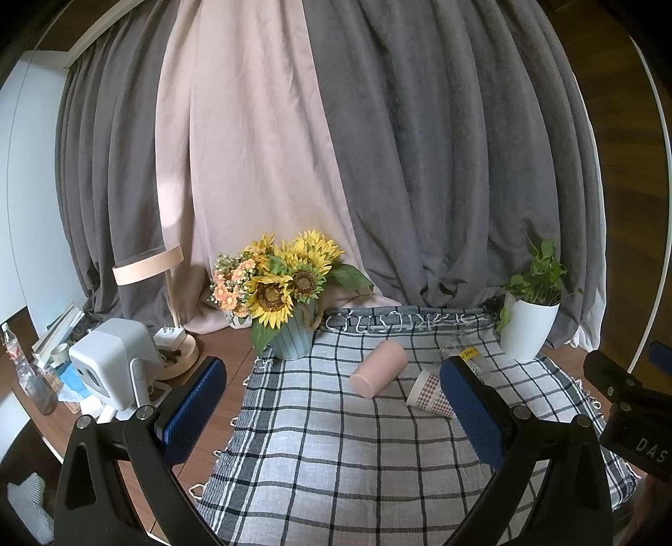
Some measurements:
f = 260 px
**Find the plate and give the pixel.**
The camera can't see the plate from here.

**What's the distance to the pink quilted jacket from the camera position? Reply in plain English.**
I don't see any pink quilted jacket in this image.

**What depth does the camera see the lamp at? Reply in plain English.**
It's roughly 16.8 inches from the lens.

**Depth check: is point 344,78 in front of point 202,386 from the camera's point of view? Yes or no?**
No

